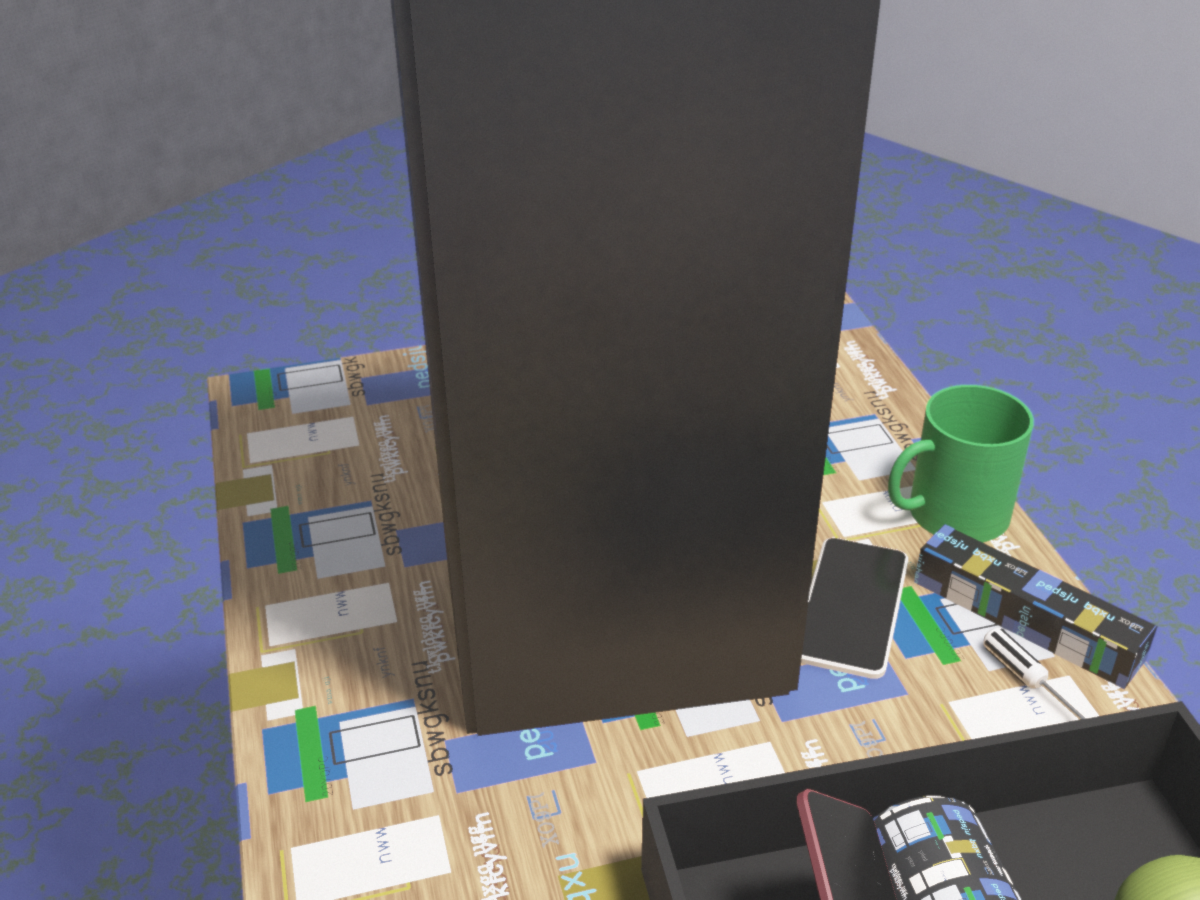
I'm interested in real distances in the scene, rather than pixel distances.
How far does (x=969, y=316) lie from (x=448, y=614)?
2.339 m

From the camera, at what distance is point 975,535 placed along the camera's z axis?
1162 millimetres

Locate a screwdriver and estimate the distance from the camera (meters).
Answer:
[1022, 664], 1.030 meters

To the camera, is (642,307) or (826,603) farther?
(826,603)

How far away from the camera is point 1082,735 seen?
910 mm

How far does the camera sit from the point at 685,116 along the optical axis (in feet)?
2.394

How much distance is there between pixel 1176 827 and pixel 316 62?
3.385 m

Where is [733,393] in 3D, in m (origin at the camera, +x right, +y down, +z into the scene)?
(0.084, -0.036, 0.848)

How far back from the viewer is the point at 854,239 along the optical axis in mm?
3473

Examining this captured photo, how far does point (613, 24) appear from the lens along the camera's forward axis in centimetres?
69.2

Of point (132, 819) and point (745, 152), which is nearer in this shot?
point (745, 152)

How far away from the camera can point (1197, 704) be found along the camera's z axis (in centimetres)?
221.3

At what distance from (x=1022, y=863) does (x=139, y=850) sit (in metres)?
1.494

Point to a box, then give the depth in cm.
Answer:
(1035,605), 105.1 cm

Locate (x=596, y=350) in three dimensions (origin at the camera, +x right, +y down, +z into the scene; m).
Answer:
(-0.002, -0.060, 0.811)

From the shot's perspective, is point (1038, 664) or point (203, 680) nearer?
point (1038, 664)

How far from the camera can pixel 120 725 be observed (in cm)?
219.3

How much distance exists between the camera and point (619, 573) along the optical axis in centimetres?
92.5

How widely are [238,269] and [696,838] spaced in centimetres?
275.7
